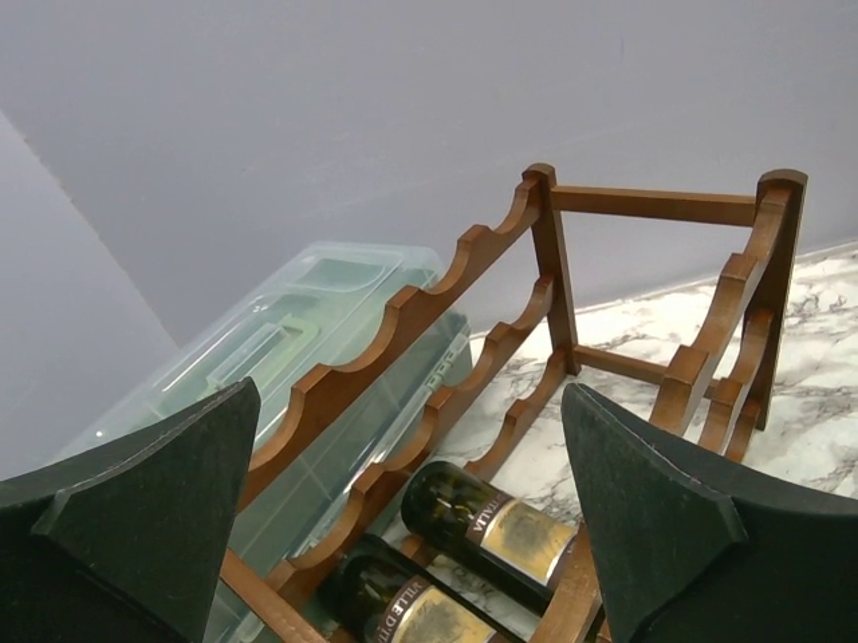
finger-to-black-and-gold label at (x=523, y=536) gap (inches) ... 12.2
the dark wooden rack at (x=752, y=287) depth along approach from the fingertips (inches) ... 6.2
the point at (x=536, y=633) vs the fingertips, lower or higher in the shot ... lower
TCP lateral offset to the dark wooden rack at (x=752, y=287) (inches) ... 8.5 right
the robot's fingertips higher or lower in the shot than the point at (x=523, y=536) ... higher
